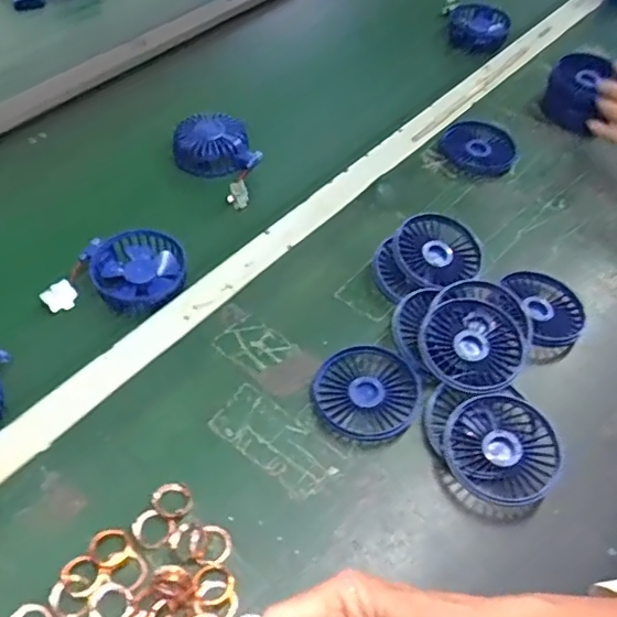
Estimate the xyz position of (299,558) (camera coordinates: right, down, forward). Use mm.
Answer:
(-7, 178, 454)

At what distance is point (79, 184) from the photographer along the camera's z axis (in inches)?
28.60

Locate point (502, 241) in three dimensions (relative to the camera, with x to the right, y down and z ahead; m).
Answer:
(0.208, -0.071, 0.682)

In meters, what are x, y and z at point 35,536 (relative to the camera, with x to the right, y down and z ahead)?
(-0.194, 0.161, 0.452)

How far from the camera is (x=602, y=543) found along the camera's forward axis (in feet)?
1.591

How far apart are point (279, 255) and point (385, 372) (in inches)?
6.76

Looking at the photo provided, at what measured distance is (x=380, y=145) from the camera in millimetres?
742

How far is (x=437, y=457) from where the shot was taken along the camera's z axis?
1.670 ft

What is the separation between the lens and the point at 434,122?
78.1cm

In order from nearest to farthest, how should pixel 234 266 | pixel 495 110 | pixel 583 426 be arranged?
pixel 583 426 → pixel 234 266 → pixel 495 110

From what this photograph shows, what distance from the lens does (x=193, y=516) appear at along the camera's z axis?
0.466m

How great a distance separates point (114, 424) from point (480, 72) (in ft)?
2.273

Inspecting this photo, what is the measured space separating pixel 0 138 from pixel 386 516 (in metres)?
0.622

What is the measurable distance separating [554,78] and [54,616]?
0.795 metres

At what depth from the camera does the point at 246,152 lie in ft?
2.385

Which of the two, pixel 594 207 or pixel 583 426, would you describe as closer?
pixel 583 426

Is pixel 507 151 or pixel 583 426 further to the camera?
pixel 507 151

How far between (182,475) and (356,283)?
243mm

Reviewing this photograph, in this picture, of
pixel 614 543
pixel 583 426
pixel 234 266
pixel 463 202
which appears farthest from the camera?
pixel 463 202

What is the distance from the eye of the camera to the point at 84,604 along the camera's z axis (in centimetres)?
42.4

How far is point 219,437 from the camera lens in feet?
1.672

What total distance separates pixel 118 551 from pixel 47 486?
0.079 meters

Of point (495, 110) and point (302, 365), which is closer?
point (302, 365)
